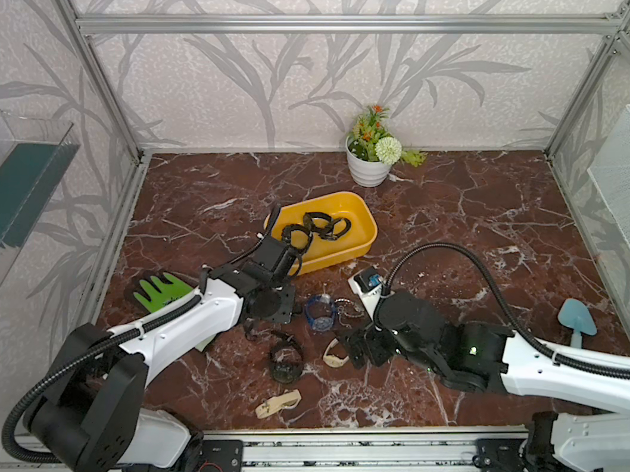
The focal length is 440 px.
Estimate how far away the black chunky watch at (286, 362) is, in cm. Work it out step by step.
Endpoints: (286, 340), (286, 384)
Physical size ~ 8.1 cm
Size in pixels = 384 - 340 = 44 px
Distance = focal length * physical size / size in pixels = 440 * 8.1 / 44 = 81.0 cm
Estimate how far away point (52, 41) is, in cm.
91.4
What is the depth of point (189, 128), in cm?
121.4
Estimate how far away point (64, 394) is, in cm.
43.7
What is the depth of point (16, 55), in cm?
81.1
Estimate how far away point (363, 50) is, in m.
1.040
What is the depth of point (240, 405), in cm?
81.3
